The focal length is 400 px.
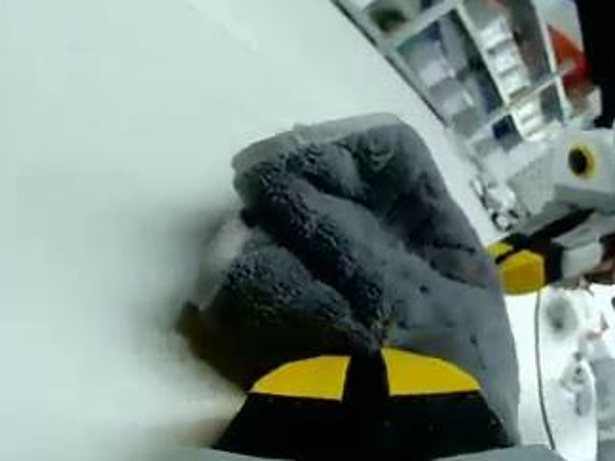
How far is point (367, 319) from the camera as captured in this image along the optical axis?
116 millimetres

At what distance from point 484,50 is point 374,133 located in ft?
9.88

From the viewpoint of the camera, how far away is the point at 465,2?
2586mm

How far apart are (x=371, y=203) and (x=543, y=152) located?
18.651ft

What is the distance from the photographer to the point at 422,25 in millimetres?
2209

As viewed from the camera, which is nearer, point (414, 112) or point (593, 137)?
point (593, 137)

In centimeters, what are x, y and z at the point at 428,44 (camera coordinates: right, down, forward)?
(92.8, -144.8, 280.6)

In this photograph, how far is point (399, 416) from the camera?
0.247 ft

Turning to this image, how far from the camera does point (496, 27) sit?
246.9cm

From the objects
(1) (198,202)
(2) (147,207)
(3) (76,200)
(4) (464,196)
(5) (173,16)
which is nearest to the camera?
(3) (76,200)

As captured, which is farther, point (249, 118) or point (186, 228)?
point (249, 118)

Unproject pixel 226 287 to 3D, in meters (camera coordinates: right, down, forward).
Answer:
(-0.023, 0.017, 0.114)

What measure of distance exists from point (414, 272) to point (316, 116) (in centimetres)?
23.8

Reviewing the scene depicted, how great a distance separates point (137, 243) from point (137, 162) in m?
0.04

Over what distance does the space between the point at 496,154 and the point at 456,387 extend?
4.91 meters

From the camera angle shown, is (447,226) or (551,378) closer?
(447,226)

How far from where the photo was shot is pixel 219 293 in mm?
115

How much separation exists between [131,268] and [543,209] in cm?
32.3

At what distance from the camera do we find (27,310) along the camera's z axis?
86 mm

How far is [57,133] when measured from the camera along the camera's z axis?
0.392 feet

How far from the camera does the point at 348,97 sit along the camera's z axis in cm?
46.8

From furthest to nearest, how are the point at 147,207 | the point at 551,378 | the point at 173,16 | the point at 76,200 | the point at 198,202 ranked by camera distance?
the point at 551,378 > the point at 173,16 > the point at 198,202 > the point at 147,207 > the point at 76,200

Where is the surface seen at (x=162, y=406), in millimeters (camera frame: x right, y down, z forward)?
(-43, 52, 104)
